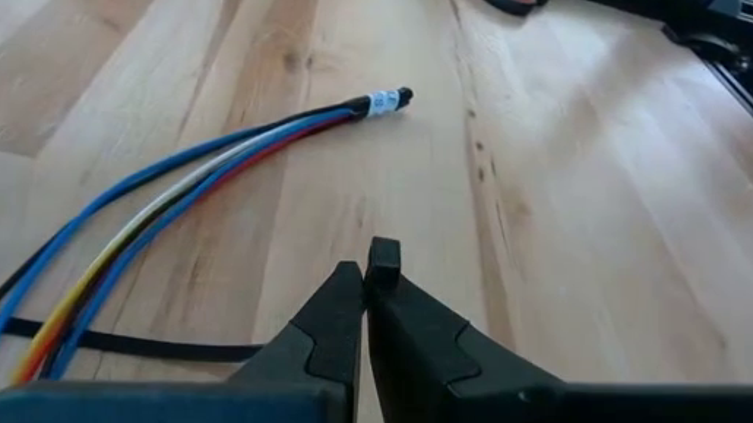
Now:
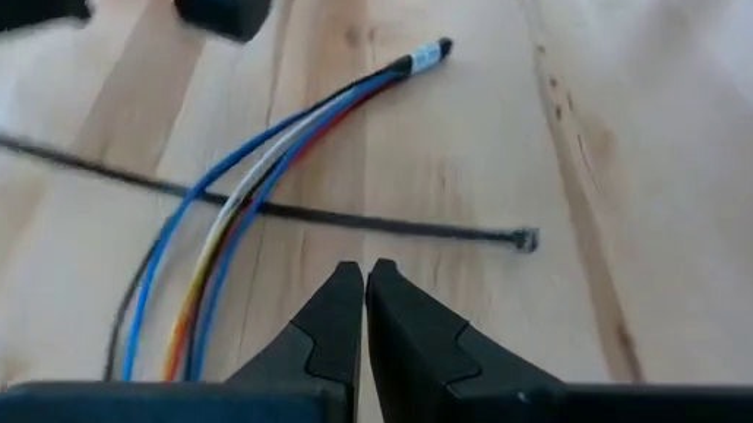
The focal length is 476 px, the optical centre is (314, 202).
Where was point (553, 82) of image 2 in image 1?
[479, 146]
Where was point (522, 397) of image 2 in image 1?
on the gripper
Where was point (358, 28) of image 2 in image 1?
[299, 54]
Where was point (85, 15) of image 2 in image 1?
moved
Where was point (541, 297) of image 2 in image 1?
hidden
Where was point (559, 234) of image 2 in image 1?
[469, 297]
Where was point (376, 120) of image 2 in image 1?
[302, 148]
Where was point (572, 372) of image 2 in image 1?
out of view
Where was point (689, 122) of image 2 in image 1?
[593, 206]
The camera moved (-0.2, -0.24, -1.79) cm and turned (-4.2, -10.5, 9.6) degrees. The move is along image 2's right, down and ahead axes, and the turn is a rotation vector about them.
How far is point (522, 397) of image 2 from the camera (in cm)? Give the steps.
In image 1: it moves with the camera, so can't triangulate
Estimated depth ≈ 3.8 cm
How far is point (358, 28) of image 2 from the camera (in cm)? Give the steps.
In image 1: (299, 54)
Lens distortion: small
Corrected for the turn = (299, 54) rotated by (4.2, 10.5, -9.6) degrees = (359, 11)
Disparity in y = 11 - 28 = -17 px
Pixels from centre = 11 - 202 = -191 px
Depth = (focal length · move down - pixels from centre · move ahead) / disparity = (476 · (-0.24) - (-191) · (-1.79)) / (-17) = (-114.24 - 341.89) / (-17) = -456.13 / (-17) = 26.8 cm
